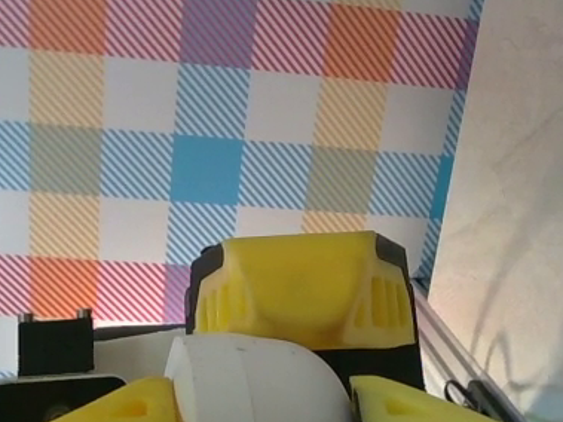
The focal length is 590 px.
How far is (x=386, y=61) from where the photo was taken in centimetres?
72.4

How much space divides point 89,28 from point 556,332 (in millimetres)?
576

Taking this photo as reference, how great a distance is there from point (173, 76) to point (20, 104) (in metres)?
0.186

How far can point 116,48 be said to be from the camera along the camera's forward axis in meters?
0.674

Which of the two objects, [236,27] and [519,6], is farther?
[236,27]

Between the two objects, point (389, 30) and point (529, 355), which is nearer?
point (529, 355)

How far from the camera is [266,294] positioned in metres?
0.127

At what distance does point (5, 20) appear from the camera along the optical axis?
0.648 m

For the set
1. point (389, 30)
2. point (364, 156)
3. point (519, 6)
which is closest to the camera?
point (519, 6)

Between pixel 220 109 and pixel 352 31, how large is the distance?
0.186 meters

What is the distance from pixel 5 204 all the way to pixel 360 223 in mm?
457

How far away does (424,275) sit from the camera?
2.714ft

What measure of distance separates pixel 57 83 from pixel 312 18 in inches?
12.41

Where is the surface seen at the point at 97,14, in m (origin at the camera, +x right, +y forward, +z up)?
(-0.214, 0.660, 0.229)

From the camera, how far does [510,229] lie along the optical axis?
584mm

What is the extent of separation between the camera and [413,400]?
3.22 inches

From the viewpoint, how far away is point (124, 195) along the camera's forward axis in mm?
731

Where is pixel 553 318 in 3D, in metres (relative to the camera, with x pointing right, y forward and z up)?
(0.232, 0.510, -0.092)

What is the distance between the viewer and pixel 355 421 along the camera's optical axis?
0.253ft

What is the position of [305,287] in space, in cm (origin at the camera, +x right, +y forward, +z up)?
(0.5, 13.0, -1.7)

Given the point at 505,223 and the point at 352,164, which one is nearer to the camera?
the point at 505,223

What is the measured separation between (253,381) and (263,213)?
0.684 meters

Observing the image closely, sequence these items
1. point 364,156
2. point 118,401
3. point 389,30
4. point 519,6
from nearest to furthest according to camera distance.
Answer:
point 118,401 → point 519,6 → point 389,30 → point 364,156
